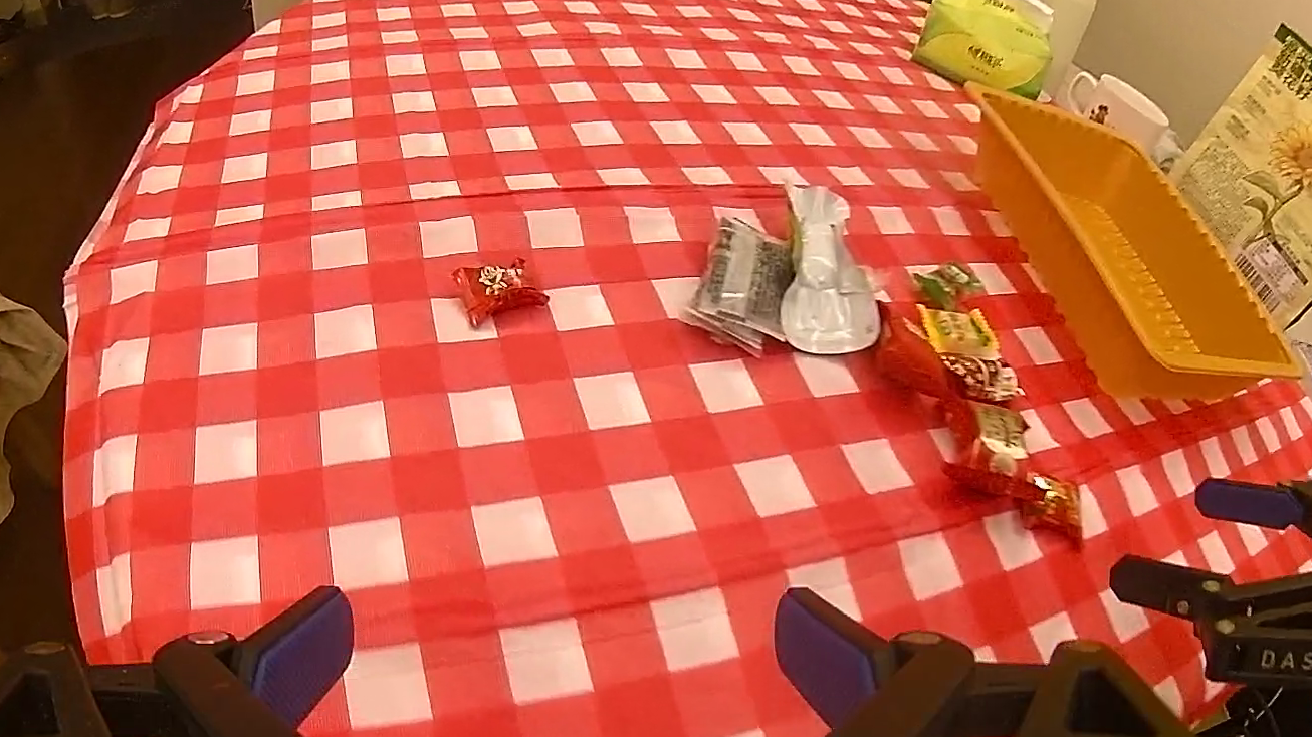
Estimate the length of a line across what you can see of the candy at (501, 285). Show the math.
True size ≈ 3.5 cm
Edge pixels: (460, 300), (531, 276)
Size in pixels = √((531 − 460)² + (300 − 276)²) = 75 px
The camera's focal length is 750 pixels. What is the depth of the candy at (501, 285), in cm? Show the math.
Depth = focal length × true size / size in pixels = 750 × 3.5 / 75 = 35.0 cm
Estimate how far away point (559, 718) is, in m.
0.24
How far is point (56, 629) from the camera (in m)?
0.86
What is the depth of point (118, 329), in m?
0.32
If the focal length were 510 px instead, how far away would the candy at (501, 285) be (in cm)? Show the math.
Depth = focal length × true size / size in pixels = 510 × 3.5 / 75 = 23.8 cm
